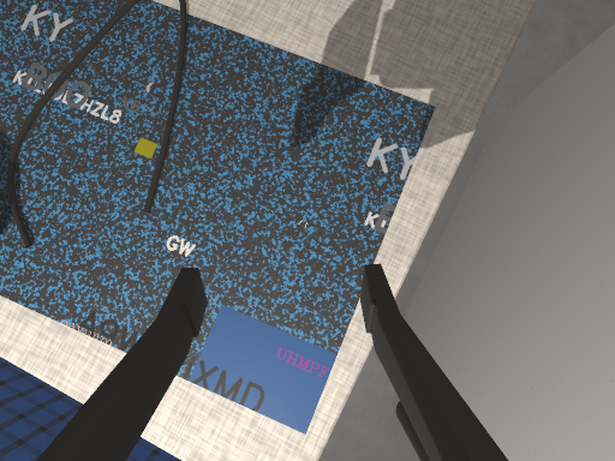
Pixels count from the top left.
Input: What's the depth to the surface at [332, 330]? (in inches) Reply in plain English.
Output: The estimated depth of the surface at [332, 330] from the camera is 9.6 inches.
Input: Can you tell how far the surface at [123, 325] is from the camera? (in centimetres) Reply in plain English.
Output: In this image, the depth of the surface at [123, 325] is roughly 24.9 centimetres.
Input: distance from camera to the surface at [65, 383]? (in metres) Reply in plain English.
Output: From the lens, the surface at [65, 383] is about 0.246 metres away.
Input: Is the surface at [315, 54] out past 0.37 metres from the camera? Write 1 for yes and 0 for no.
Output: 0
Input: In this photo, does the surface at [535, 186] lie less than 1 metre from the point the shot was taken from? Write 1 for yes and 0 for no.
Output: 1
